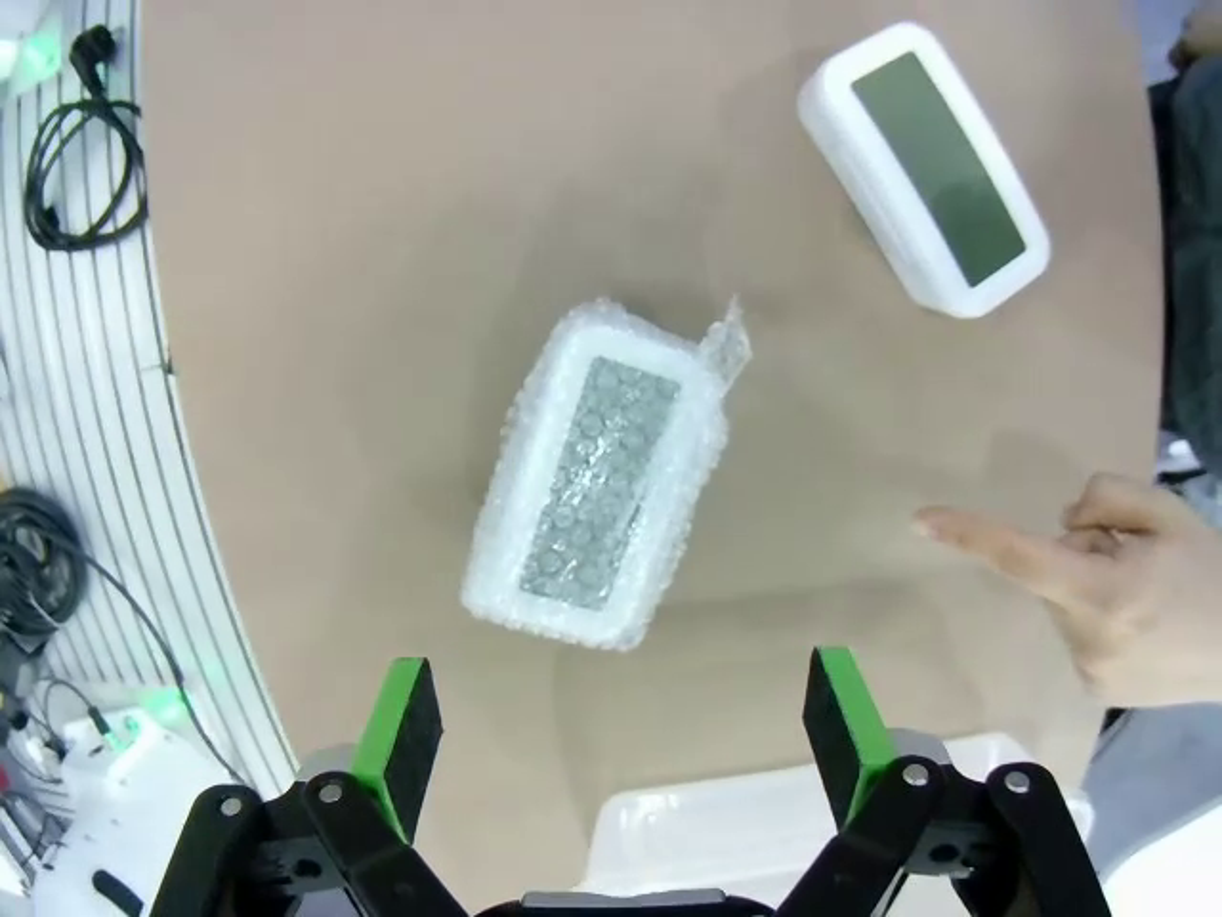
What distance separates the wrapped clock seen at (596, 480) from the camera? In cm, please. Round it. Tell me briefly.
From the lens, the wrapped clock seen at (596, 480) is about 30 cm away.
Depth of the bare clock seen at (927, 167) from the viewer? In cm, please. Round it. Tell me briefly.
The bare clock seen at (927, 167) lies at roughly 27 cm from the camera.
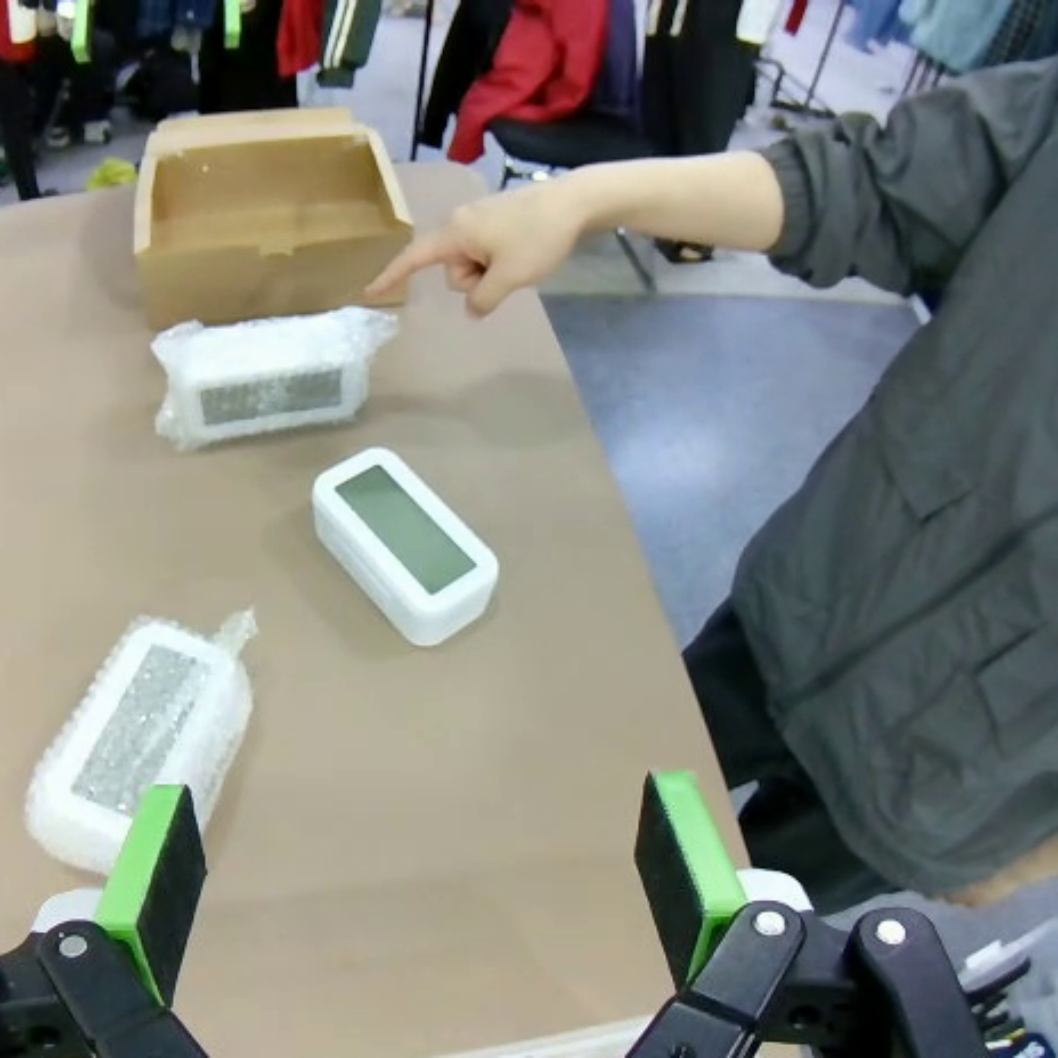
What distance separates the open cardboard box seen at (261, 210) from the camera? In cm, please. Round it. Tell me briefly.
From the lens, the open cardboard box seen at (261, 210) is about 82 cm away.
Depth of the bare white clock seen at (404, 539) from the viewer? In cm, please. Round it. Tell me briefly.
The bare white clock seen at (404, 539) lies at roughly 55 cm from the camera.
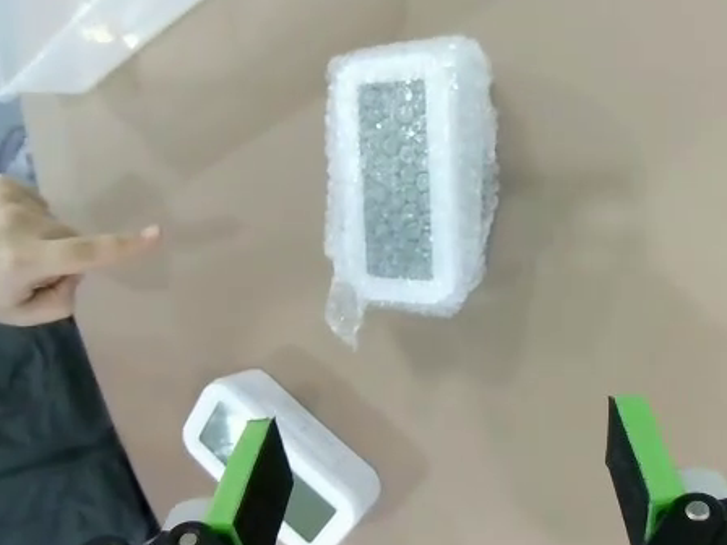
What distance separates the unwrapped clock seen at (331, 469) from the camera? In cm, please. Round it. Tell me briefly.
From the lens, the unwrapped clock seen at (331, 469) is about 36 cm away.
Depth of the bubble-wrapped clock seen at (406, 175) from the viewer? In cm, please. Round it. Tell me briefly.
The bubble-wrapped clock seen at (406, 175) lies at roughly 31 cm from the camera.
